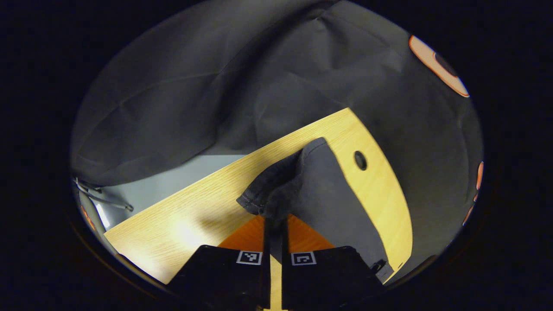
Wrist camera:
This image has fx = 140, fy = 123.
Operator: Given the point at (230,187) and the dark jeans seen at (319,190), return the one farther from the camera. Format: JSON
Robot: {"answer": "dark jeans seen at (319,190)"}
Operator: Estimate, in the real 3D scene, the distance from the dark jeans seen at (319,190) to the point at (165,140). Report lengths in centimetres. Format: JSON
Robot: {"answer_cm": 63.4}
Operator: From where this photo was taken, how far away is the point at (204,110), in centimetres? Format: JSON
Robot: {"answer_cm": 44.2}
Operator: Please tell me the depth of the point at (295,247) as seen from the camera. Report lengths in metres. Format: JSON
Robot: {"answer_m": 0.071}
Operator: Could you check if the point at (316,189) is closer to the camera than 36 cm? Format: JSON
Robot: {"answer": true}
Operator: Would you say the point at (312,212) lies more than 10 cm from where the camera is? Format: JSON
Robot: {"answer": true}
